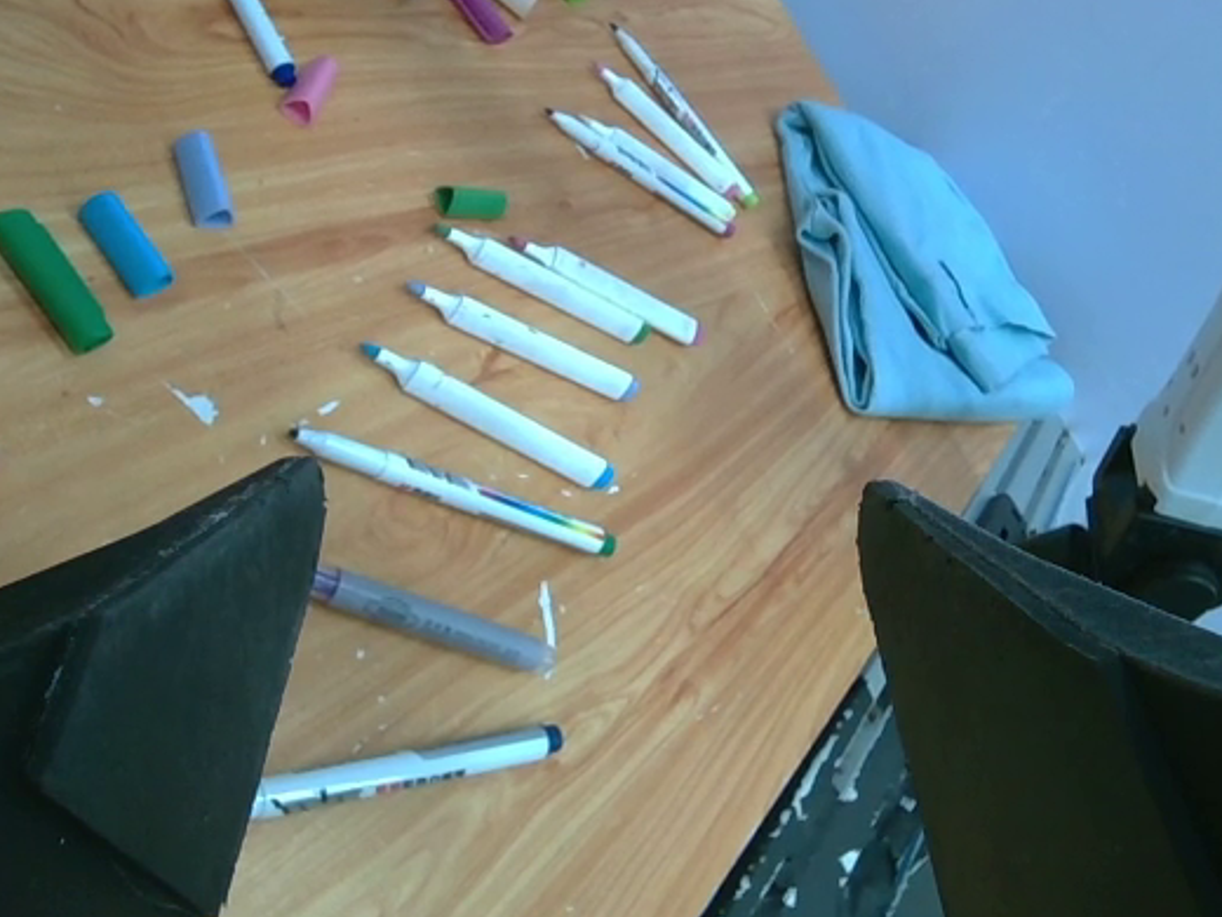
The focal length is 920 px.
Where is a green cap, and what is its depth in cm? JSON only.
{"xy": [459, 201], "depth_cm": 37.0}
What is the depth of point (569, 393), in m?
0.379
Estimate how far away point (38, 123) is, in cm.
27.0
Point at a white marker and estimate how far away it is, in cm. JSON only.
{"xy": [431, 386], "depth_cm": 32.0}
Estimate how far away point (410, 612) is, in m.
0.275
